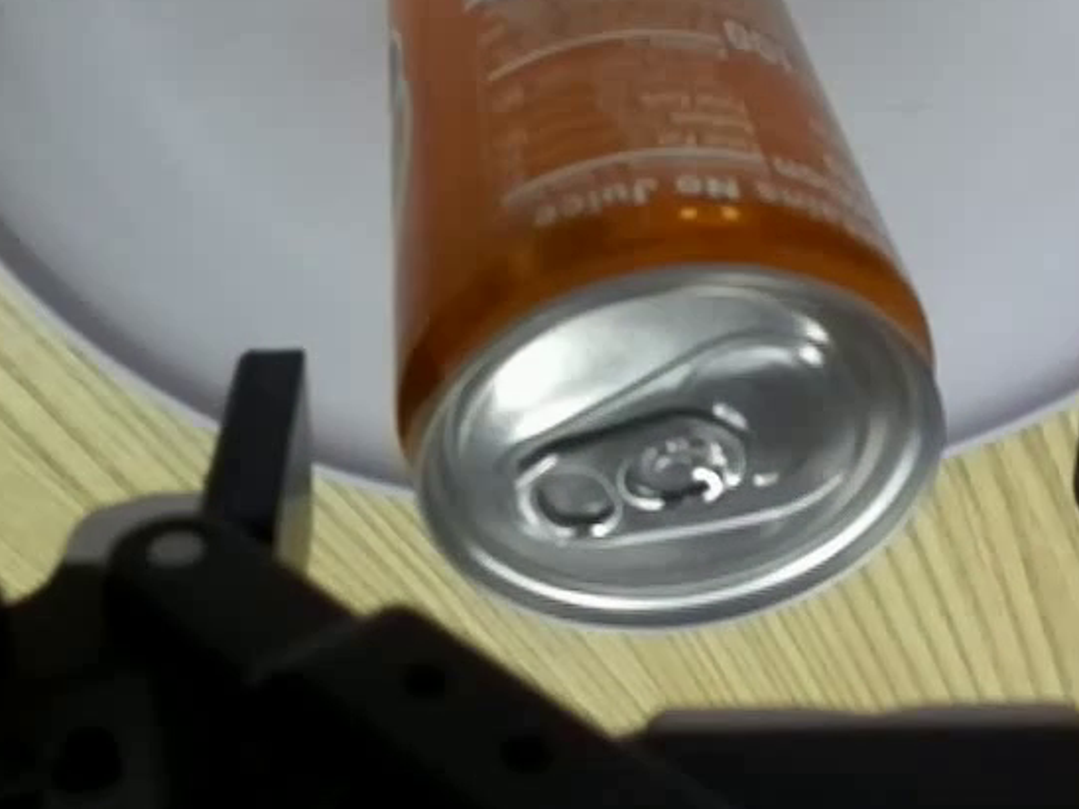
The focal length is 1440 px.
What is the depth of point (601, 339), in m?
0.136
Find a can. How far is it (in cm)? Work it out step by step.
Pixel: (672, 428)
Edges: (397, 284), (852, 157)
Apparent span = sqrt((852 - 397)^2 + (284 - 157)^2) = 472 px
Physical span: about 5.0 cm
Distance = focal length * physical span / apparent span = 1440 * 5.0 / 472 = 15.3 cm
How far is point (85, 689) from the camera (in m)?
0.114
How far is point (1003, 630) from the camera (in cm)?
35.1
